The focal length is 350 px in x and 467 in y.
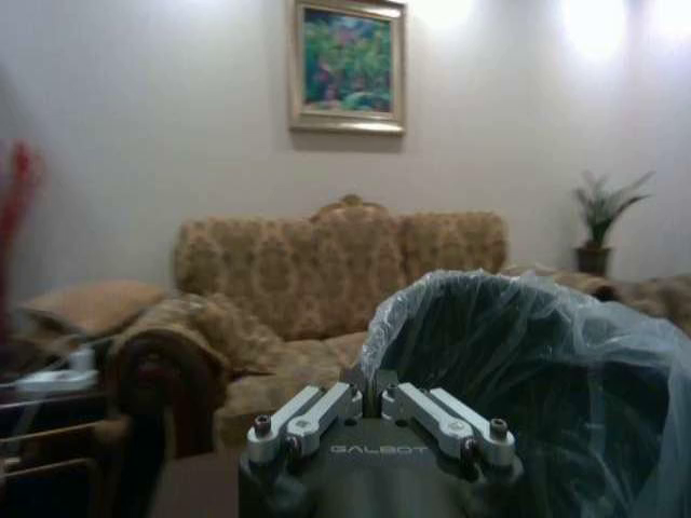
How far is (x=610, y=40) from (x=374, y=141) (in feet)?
7.452

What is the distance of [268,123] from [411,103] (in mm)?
1009

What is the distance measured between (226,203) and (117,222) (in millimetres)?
595

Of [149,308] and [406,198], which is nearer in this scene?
[149,308]

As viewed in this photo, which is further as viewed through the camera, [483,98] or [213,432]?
[483,98]

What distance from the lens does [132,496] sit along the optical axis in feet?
4.179

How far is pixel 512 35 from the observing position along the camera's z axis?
2685mm

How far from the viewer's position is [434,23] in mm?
2485

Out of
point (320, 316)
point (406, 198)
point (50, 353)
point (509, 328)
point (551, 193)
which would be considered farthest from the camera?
point (551, 193)

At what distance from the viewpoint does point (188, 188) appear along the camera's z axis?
207.6 centimetres

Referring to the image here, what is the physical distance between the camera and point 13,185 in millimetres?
1753

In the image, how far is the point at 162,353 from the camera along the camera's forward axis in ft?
4.016

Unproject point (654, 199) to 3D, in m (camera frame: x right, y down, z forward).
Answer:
(2.858, -0.439, 3.253)

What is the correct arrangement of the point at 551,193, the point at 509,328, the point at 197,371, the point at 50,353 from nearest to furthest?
the point at 509,328, the point at 197,371, the point at 50,353, the point at 551,193

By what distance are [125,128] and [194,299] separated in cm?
97.6

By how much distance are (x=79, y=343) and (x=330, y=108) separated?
1665 millimetres

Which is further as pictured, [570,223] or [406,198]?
[570,223]

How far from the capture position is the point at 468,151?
263.9cm

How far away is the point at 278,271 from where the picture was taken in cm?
192.0

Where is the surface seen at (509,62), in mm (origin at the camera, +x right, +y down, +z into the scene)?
(1231, -1156, 2691)

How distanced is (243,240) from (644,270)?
140.13 inches

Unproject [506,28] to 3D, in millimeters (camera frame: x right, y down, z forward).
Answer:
(1203, -1338, 2665)

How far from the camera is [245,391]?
1.346 meters
